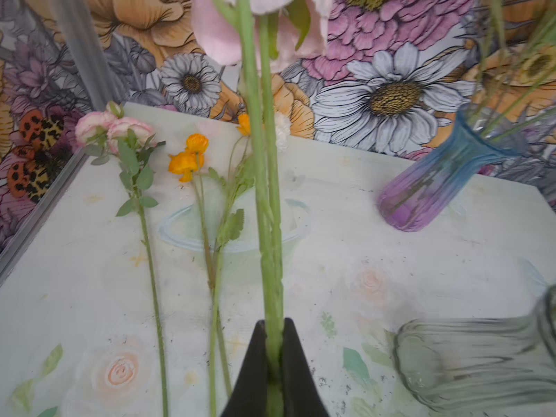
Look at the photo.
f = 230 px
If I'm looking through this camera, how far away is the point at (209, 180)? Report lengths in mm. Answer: Looks like 457 mm.
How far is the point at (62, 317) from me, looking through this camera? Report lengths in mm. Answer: It's roughly 301 mm from the lens.
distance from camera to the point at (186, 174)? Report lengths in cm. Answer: 41.5 cm from the camera.
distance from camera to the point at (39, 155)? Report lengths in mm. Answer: Close to 398 mm.
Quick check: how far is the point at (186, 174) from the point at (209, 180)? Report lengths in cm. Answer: Just about 5.2 cm.
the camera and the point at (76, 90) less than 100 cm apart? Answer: Yes
